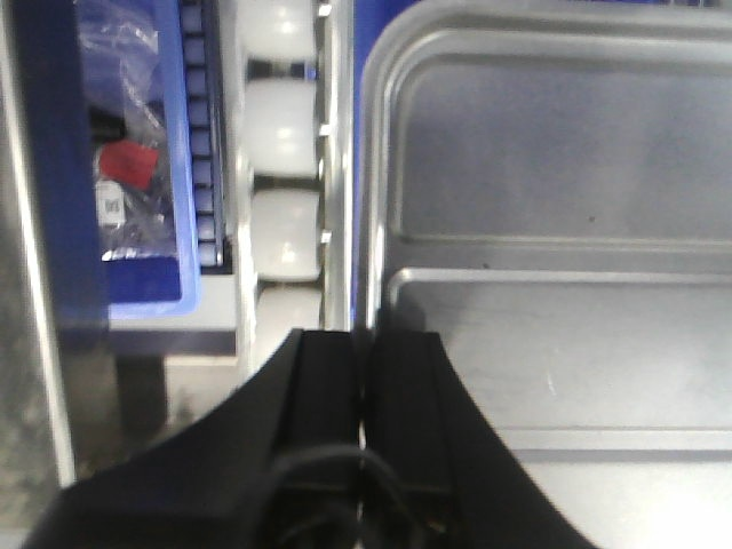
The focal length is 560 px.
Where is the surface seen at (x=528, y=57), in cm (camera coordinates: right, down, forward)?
(3.4, -3.9, 11.0)

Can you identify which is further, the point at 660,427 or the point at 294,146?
the point at 294,146

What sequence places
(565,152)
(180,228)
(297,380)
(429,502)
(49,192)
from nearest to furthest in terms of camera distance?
(429,502) < (297,380) < (565,152) < (49,192) < (180,228)

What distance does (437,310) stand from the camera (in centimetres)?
12.7

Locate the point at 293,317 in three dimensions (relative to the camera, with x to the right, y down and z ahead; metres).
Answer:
(-0.023, 0.023, 0.204)

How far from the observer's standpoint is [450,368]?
10.1cm

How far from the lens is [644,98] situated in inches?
4.52

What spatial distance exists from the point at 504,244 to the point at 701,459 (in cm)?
7.6

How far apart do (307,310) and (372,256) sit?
90mm

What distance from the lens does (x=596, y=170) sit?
4.72 inches

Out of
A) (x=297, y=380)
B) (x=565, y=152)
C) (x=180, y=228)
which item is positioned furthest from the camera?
(x=180, y=228)

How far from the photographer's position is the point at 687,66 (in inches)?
4.40

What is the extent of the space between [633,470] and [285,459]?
0.346 feet

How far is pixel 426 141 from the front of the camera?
0.381 ft

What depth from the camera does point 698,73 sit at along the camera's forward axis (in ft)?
0.371

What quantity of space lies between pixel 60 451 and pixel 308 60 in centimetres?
14.5

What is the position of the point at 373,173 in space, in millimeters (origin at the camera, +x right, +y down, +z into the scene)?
(3, -17, 115)

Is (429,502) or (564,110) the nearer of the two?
(429,502)

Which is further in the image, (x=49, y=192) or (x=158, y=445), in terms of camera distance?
(x=49, y=192)

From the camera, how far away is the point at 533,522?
6.4 cm

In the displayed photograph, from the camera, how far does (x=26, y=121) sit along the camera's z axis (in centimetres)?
14.7

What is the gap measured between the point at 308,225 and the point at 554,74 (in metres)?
0.102

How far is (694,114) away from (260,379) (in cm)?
10.2
